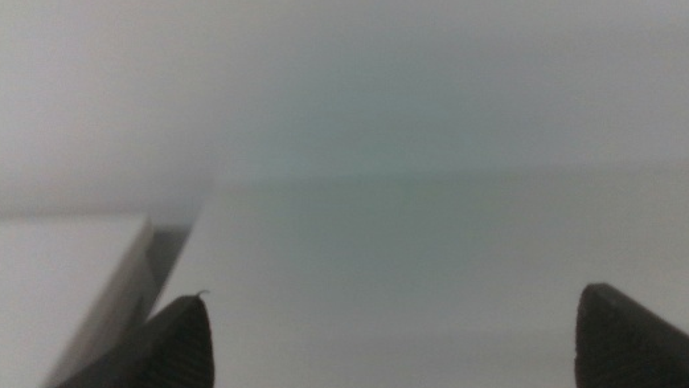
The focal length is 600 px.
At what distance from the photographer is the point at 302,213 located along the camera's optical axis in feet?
2.10

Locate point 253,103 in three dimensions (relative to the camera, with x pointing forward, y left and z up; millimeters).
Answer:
(641, 97, 96)

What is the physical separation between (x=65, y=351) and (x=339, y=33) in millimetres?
371

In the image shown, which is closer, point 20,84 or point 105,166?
point 20,84

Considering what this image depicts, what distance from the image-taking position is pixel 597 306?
10.6 cm

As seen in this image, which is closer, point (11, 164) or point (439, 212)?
point (439, 212)

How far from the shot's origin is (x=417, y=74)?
61.1 centimetres

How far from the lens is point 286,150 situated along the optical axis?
0.67 meters

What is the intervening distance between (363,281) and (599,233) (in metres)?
0.23

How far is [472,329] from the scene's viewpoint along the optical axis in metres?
0.47

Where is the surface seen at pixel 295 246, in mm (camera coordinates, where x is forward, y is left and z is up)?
(591, 48, -52)

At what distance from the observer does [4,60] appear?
0.63m

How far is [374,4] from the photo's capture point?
0.58 metres

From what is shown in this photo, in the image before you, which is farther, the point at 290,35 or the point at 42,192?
the point at 42,192

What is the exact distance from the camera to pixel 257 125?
0.65 metres

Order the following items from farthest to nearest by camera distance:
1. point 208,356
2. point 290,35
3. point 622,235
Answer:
point 290,35 > point 622,235 > point 208,356

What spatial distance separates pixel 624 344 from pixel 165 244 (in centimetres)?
66.8

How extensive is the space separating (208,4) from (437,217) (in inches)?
12.17

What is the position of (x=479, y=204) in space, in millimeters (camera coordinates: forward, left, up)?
(623, -141, -11)

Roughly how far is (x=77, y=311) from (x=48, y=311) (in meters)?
0.03

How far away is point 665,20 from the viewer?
565 millimetres

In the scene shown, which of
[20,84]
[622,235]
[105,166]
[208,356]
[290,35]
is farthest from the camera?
[105,166]

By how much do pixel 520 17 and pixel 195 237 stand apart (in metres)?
0.39
